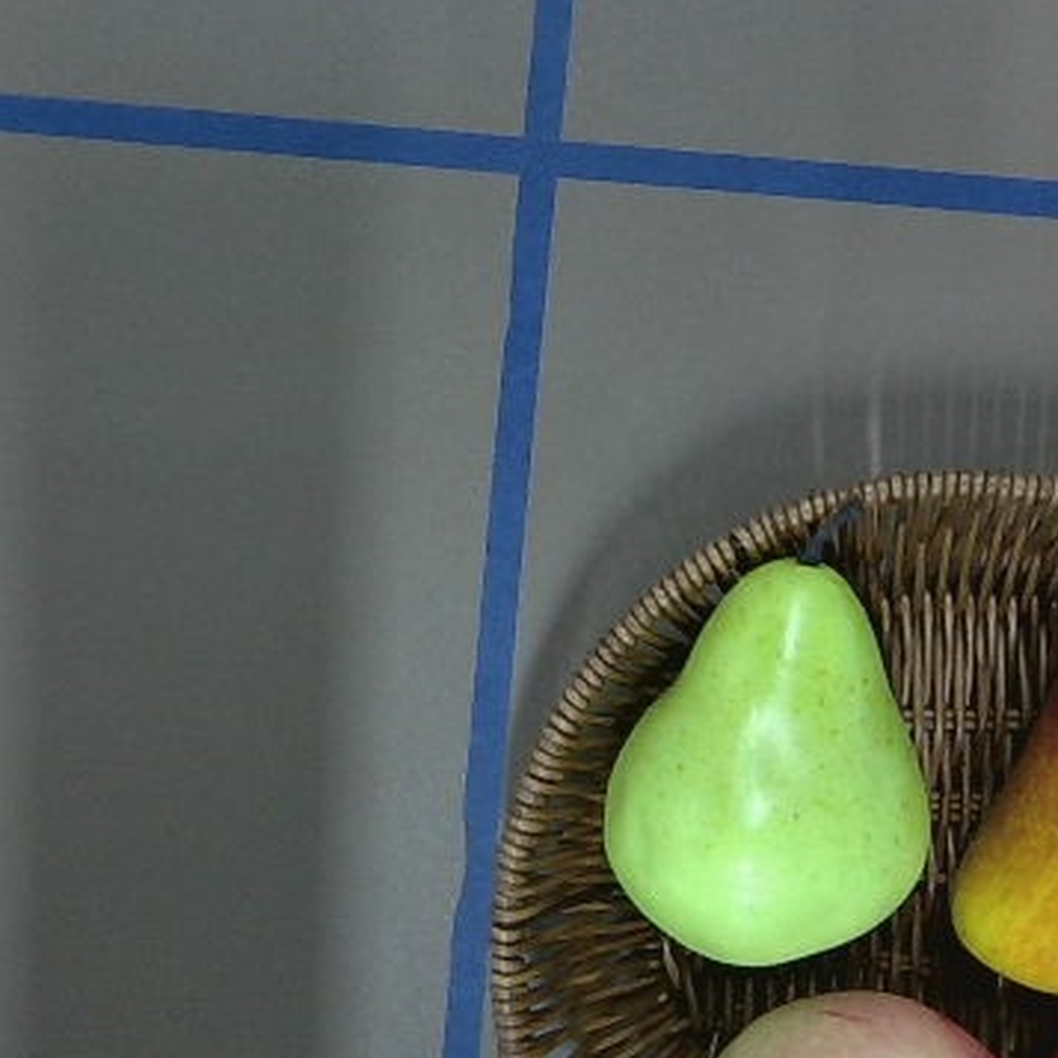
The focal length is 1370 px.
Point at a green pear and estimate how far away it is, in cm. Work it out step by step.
Position in the image: (763, 810)
Endpoints: (702, 632), (811, 952)
Apparent size = √((811 − 702)² + (952 − 632)²) = 338 px
True size ≈ 7.4 cm
Distance = focal length × true size / apparent size = 1370 × 7.4 / 338 = 30.0 cm
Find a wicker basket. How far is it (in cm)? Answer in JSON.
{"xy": [982, 573], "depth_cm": 35.6}
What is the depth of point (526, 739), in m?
0.374
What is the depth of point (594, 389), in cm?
37.1
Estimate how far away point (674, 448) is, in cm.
37.1
